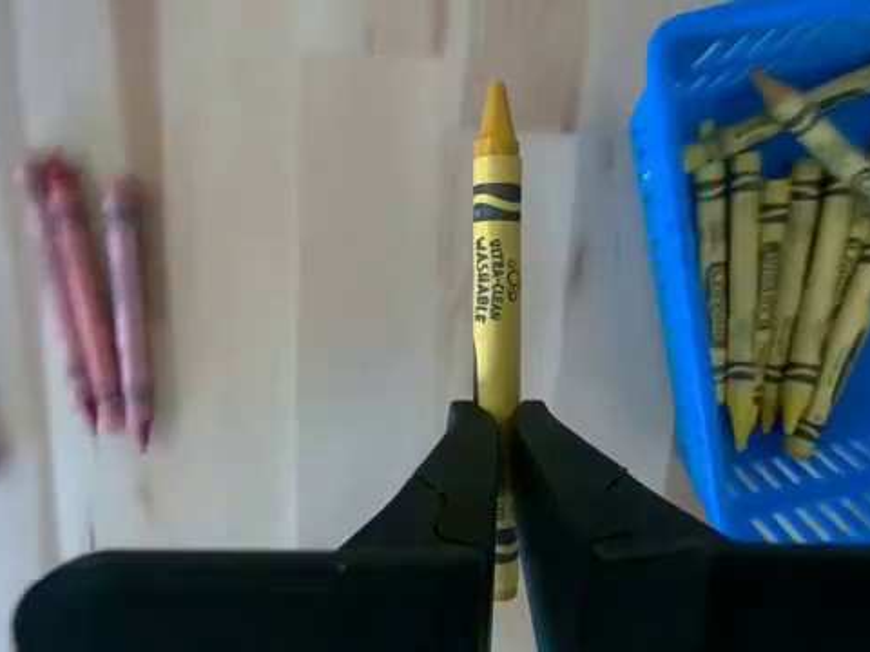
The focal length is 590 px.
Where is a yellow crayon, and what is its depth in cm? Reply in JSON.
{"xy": [796, 111], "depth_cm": 16.4}
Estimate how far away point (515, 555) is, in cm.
9.5
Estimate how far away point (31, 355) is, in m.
0.195
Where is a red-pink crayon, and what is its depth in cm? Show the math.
Location: (124, 201)
Edges: (119, 178), (136, 435)
Size in pixels = √((136 − 119)² + (435 − 178)²) = 258 px
True size ≈ 8.5 cm
Distance = focal length × true size / size in pixels = 590 × 8.5 / 258 = 19.4 cm
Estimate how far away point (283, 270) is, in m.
0.193
